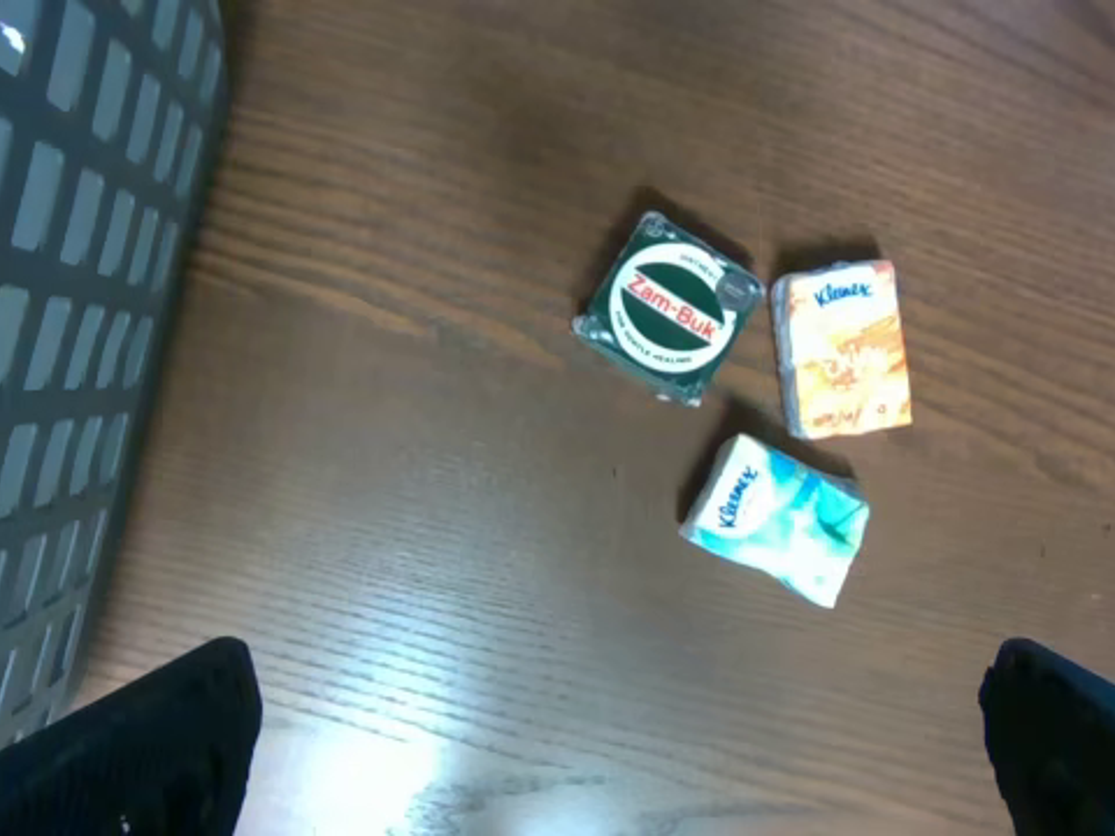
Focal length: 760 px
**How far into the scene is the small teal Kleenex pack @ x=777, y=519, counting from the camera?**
Approx. 32.2 centimeters

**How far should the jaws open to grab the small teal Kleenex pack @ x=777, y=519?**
Approx. 4.8 centimeters

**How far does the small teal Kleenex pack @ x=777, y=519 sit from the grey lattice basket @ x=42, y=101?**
Approx. 27.7 centimeters

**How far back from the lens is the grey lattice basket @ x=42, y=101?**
Approx. 17.6 centimeters

